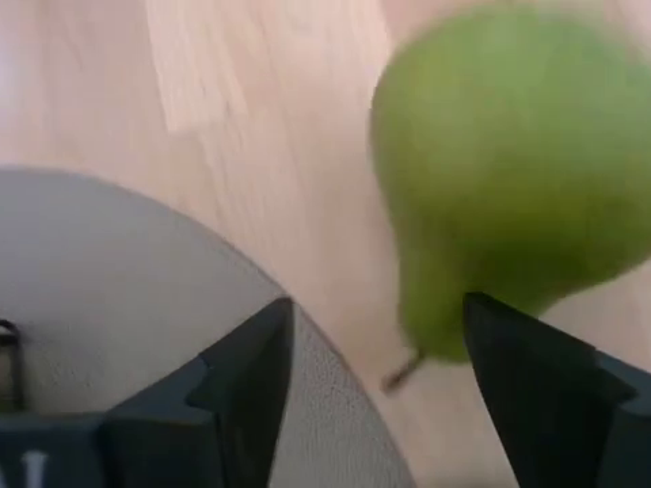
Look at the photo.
<question>Find the depth of the green pear at pixel (526, 161). Report lengths in centimeters.</question>
<answer>~8.8 centimetres.</answer>
<question>distance camera the spot at pixel (384, 461)
Report lengths in centimeters.</question>
<answer>~15.1 centimetres.</answer>
<question>I want the one farther from the camera, the spot at pixel (322, 60) or the spot at pixel (343, 462).</question>
<answer>The spot at pixel (322, 60).</answer>
<question>So how far is the spot at pixel (548, 342) from the green pear at pixel (526, 161) (centimeters)?</question>
<answer>~3.7 centimetres.</answer>
<question>Of the spot at pixel (548, 342) and the spot at pixel (217, 166), which lies nearer to the camera?</question>
<answer>The spot at pixel (548, 342).</answer>
<question>what depth is the spot at pixel (125, 194) at
Report lengths in centimeters.</question>
<answer>~18.8 centimetres.</answer>
<question>What's the camera depth reading for the spot at pixel (163, 91) (centimeters)?</question>
<answer>~19.4 centimetres.</answer>
